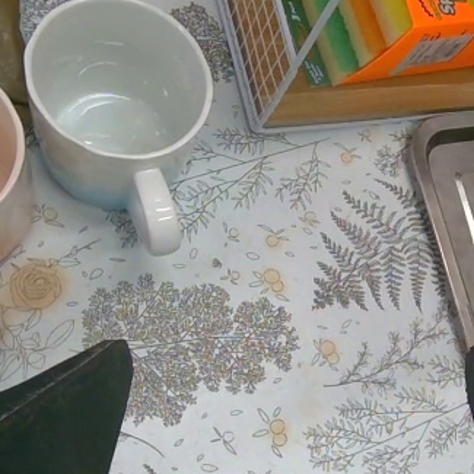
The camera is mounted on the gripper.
which way to nudge the arm for the pale mug at x=120, y=83, left or right
Answer:
For the pale mug at x=120, y=83, it's left.
Is the gripper going to be short of the pale mug at x=120, y=83 even after moving 100 mm in the direction it points? Yes or no?
Answer:
yes
